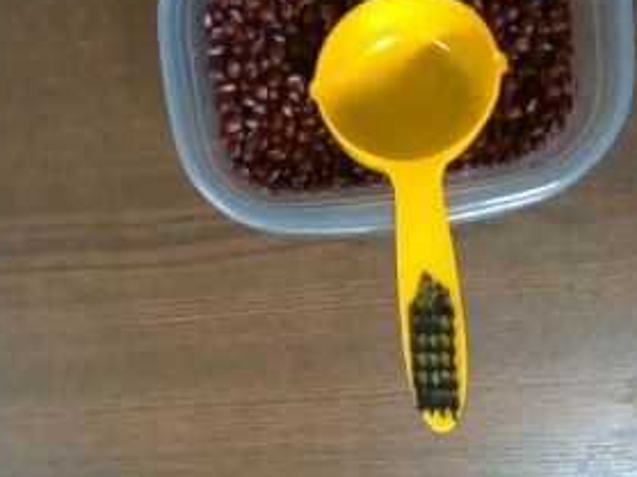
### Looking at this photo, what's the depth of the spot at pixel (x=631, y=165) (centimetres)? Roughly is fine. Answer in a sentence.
From where the picture was taken, the spot at pixel (x=631, y=165) is about 33 cm away.

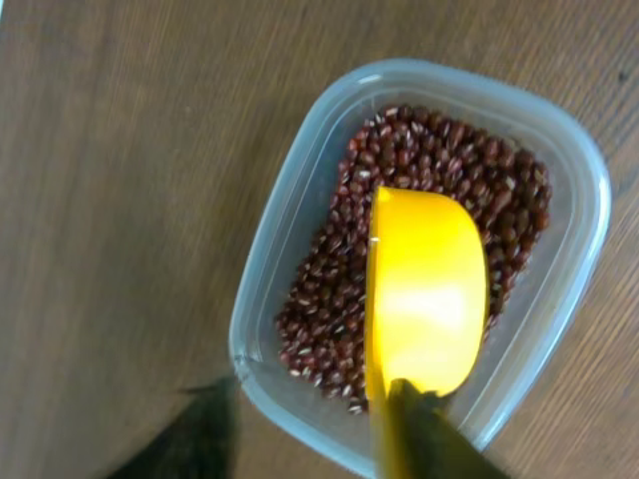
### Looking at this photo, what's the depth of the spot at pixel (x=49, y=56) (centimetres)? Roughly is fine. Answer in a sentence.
From where the picture was taken, the spot at pixel (x=49, y=56) is about 31 cm away.

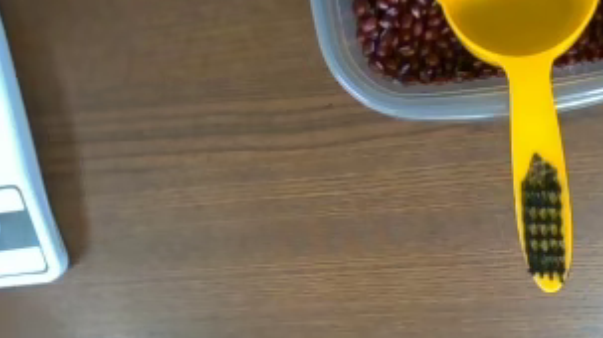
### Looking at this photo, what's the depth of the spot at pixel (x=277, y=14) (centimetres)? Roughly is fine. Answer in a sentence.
From where the picture was taken, the spot at pixel (x=277, y=14) is about 35 cm away.

